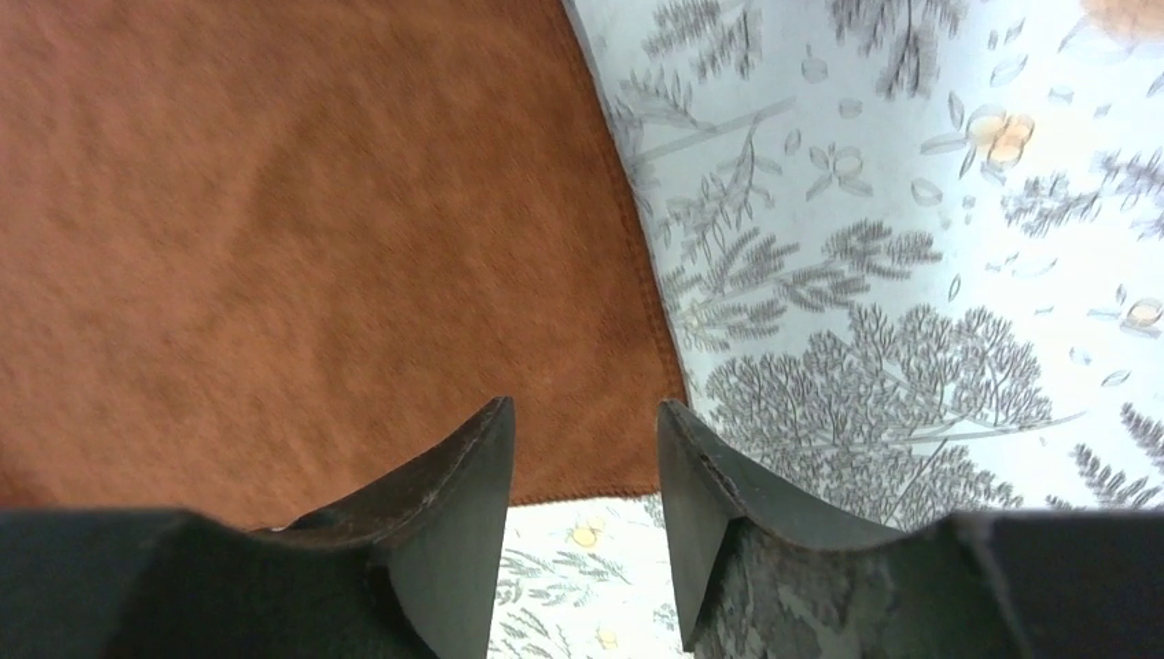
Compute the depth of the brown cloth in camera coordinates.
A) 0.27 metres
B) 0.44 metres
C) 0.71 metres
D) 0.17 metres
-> A) 0.27 metres
